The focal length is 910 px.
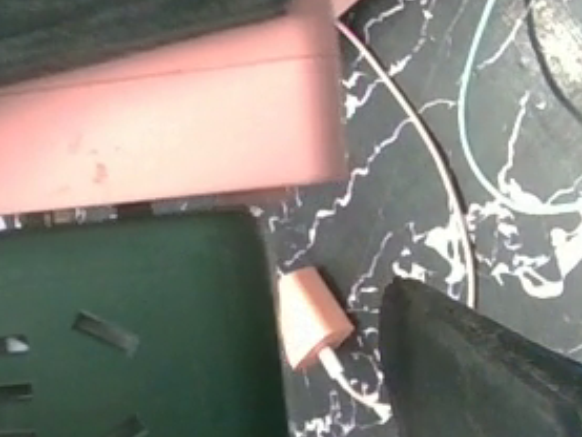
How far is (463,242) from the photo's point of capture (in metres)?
0.460

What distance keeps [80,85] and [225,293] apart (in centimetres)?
3.2

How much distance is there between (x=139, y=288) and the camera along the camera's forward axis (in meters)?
0.115

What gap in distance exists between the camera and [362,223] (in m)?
0.508

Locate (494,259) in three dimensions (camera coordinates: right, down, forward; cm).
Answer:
(9.2, 1.9, 44.8)

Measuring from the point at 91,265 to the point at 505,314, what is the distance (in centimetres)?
35.9

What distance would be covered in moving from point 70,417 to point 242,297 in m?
0.027

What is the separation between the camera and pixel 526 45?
0.416 m

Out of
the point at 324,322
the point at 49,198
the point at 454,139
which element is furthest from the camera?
the point at 324,322

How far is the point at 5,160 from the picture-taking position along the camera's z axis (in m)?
0.114

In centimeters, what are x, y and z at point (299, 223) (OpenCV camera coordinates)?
(0.3, 0.3, 54.8)

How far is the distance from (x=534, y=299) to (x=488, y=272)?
0.025 metres

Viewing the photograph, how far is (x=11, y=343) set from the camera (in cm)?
11.5

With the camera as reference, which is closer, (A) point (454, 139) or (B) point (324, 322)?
(A) point (454, 139)

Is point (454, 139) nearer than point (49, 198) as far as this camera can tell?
No

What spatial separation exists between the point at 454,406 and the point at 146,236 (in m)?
0.045

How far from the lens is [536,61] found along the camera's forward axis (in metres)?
0.412

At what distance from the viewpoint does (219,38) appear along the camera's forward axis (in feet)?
0.370

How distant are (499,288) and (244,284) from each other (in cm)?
34.8

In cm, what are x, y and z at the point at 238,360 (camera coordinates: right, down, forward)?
(-0.7, 1.8, 11.7)

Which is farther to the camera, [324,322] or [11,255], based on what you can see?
[324,322]

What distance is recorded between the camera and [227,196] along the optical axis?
0.120 m

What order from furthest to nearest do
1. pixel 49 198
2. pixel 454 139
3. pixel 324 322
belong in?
pixel 324 322 > pixel 454 139 > pixel 49 198
